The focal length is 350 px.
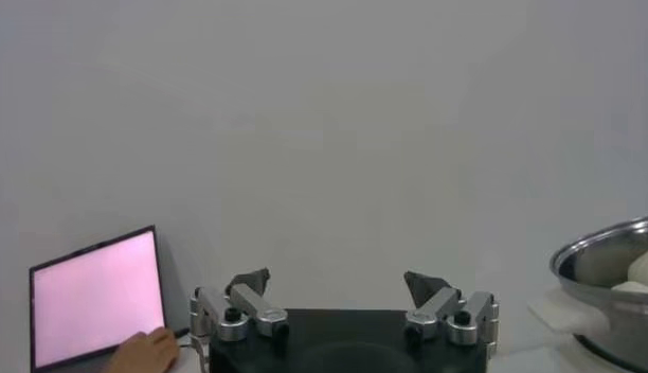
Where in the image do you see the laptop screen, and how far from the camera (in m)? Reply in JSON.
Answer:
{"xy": [95, 296], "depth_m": 0.769}

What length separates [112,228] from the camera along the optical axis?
815 millimetres

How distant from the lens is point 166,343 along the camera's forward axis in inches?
21.35

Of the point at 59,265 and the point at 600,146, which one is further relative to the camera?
the point at 59,265

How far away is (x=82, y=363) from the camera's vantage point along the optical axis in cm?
73.1

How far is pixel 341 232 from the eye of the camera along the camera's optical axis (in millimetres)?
706

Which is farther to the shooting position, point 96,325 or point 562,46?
point 96,325

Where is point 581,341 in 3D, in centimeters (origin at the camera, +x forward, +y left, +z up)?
(36.1, -27.2, -16.4)

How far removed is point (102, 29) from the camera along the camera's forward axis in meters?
0.806

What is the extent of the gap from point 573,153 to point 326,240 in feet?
1.588

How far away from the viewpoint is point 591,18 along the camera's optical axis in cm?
61.4

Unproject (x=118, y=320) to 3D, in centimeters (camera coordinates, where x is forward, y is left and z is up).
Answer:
(73.9, 44.3, -28.8)

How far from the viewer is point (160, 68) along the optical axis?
78.1cm

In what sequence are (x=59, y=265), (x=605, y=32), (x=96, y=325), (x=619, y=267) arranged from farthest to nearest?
(x=59, y=265)
(x=96, y=325)
(x=605, y=32)
(x=619, y=267)

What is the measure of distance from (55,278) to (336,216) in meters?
0.683

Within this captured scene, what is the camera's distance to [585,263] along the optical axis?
440 mm

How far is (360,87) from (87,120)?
25.53 inches

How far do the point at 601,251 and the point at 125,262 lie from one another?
2.845ft
